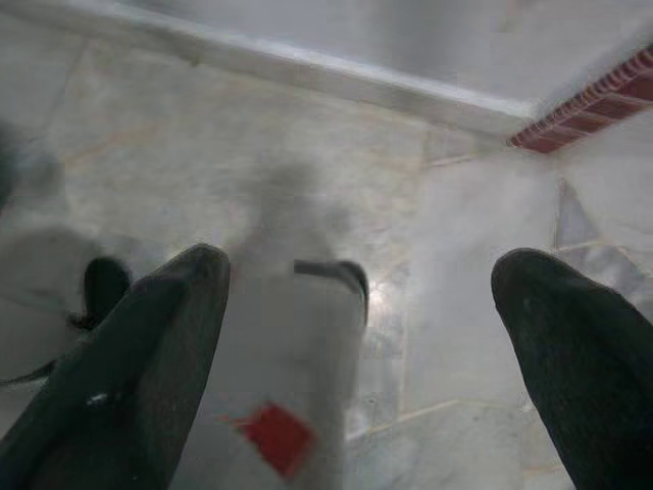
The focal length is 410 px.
Estimate the distance from the camera to the point at (460, 339).
(A) 388 millimetres
(B) 622 millimetres
Answer: (B)
Depth of the point at (597, 339) from the viewer?
(A) 65 millimetres
(B) 37 millimetres
Answer: (A)
what depth is the point at (148, 75) at
(A) 2035 millimetres
(B) 1152 millimetres
(C) 652 millimetres
Answer: (C)
